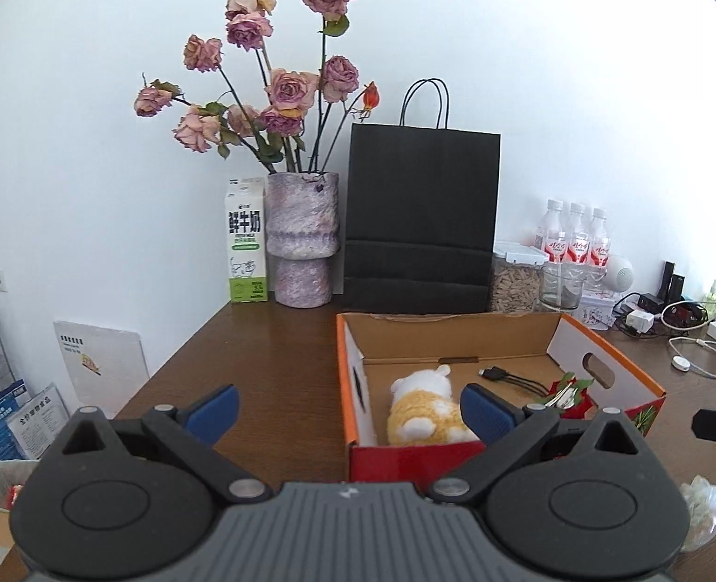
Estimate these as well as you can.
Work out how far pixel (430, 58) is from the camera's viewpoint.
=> 564 mm
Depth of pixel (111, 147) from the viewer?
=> 654 mm
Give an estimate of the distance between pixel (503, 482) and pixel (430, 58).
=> 719 mm
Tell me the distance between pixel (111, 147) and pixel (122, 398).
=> 759 mm
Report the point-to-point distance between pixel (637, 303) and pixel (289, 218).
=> 826 mm
